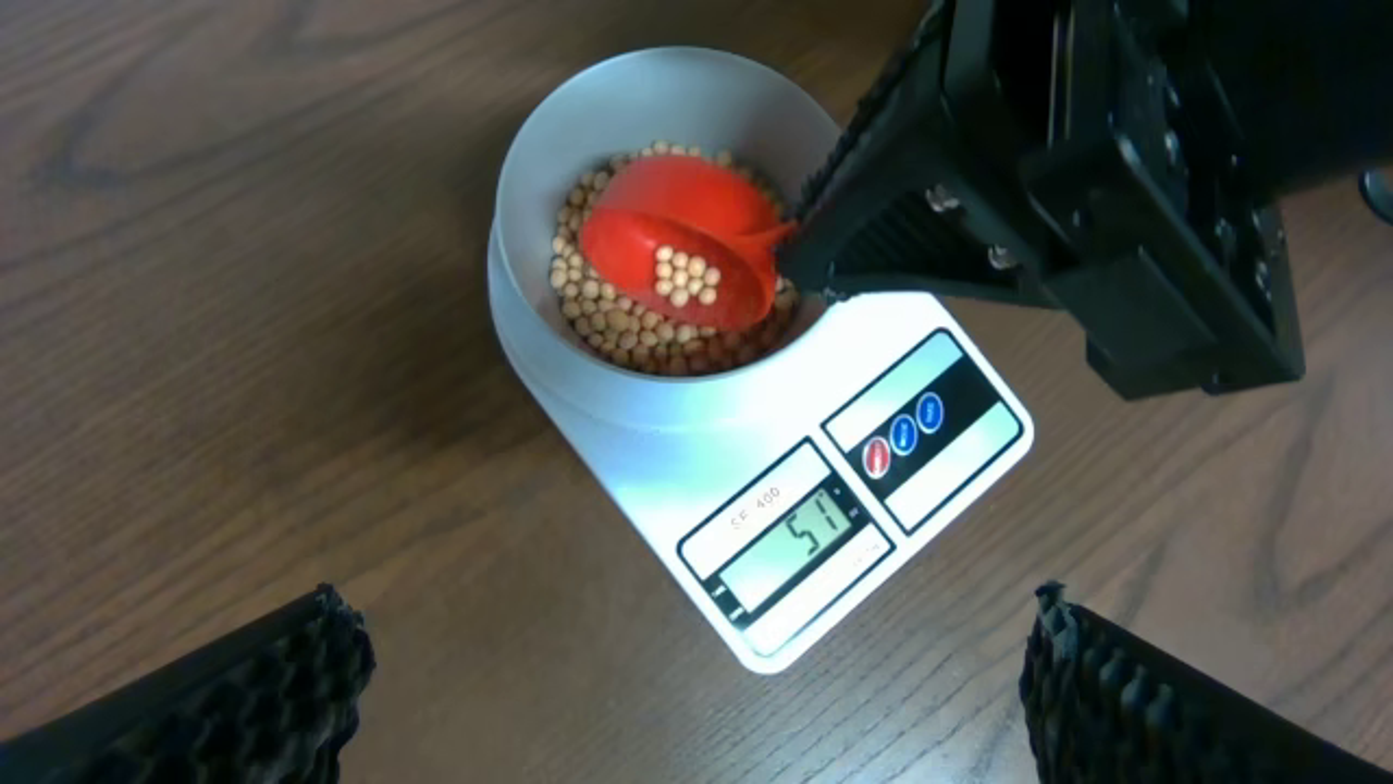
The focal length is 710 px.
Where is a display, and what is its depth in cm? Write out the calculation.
Position in the image: (815, 525)
Edge pixels: (732, 593), (836, 508)
Size in the image = √((836 − 732)² + (593 − 508)²) = 134 px
Actual size ≈ 5.1 cm
Distance = focal length × actual size ÷ size in the image = 710 × 5.1 ÷ 134 = 27.0 cm
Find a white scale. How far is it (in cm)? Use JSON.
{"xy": [786, 469], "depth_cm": 27.3}
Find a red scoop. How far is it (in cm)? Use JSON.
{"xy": [680, 203], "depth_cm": 20.0}
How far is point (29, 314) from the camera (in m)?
0.297
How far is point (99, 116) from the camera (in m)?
0.320
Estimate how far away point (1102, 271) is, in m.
0.104
